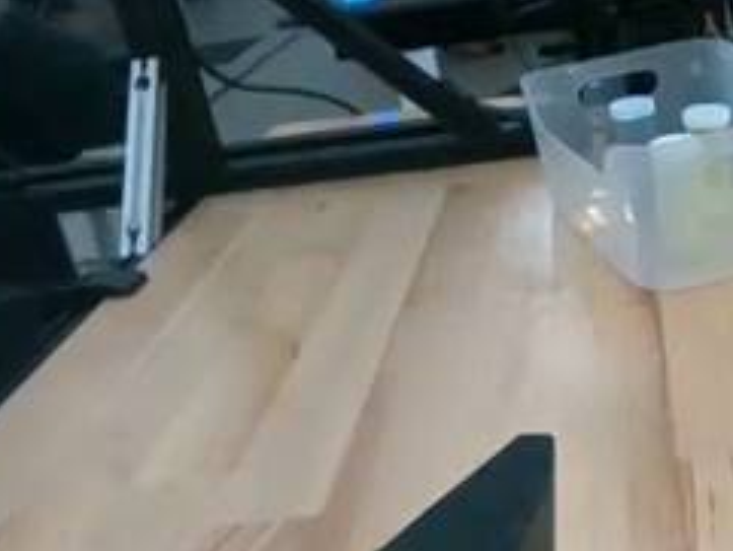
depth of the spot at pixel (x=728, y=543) 31.5 centimeters, roughly.
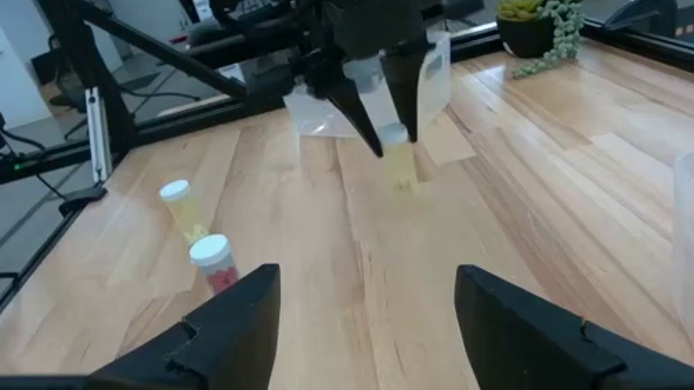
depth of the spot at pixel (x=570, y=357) 6.5 centimeters, roughly.
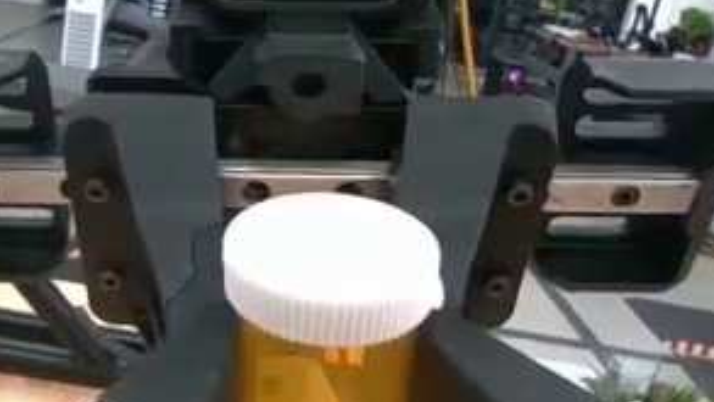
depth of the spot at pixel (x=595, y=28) 561.0 centimeters, roughly.
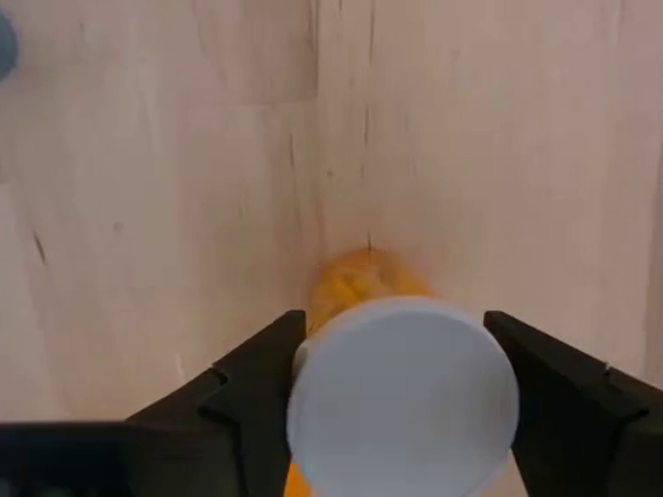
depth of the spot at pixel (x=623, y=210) 14.2 centimeters, roughly.
